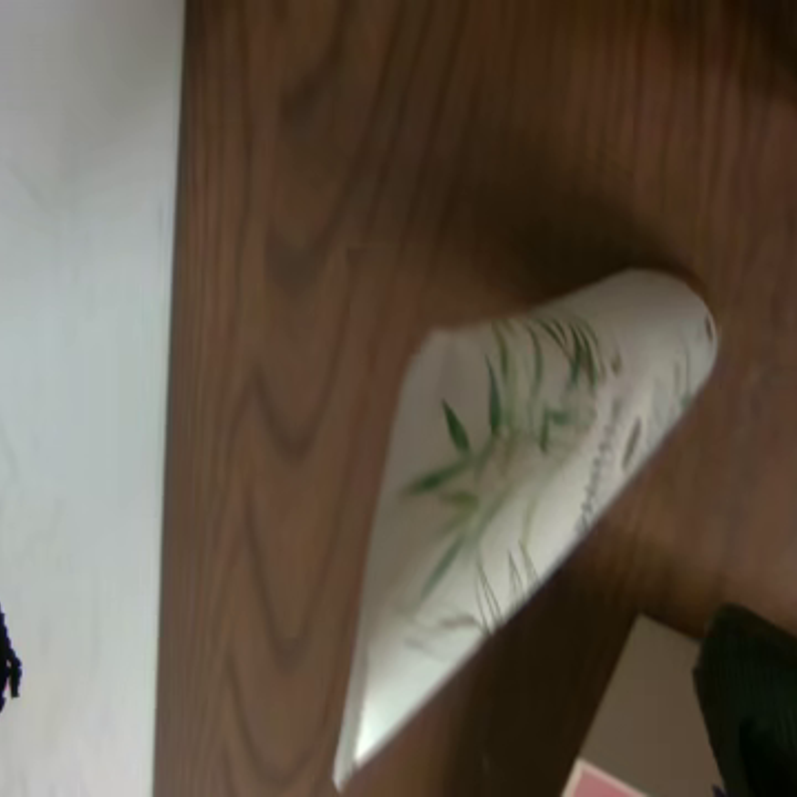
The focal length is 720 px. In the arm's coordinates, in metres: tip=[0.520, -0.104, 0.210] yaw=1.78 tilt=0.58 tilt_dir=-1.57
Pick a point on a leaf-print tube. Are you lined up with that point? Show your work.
Leaf-print tube: at (550, 390)
Spot straight below the gripper: (406, 594)
Gap right in the image: about 0.011 m
Gap up in the image: about 0.027 m
Image right, in the arm's axes = (cos(yaw), sin(yaw)) = (cos(1.78), sin(1.78)) = (-0.208, 0.978)
Image up, in the arm's axes = (-sin(yaw), cos(yaw)) = (-0.978, -0.208)
Move = gap right * image right + gap up * image up = 0.011 * (-0.208, 0.978) + 0.027 * (-0.978, -0.208) = (-0.029, 0.005) m
New position = tip + move = (0.520, -0.104) + (-0.029, 0.005) = (0.491, -0.099) m
Distance to move = sqrt((-0.029)^2 + 0.005^2) = 0.029 m
Lined up (within 0.02 m)? 0.029 >= 0.02, so no
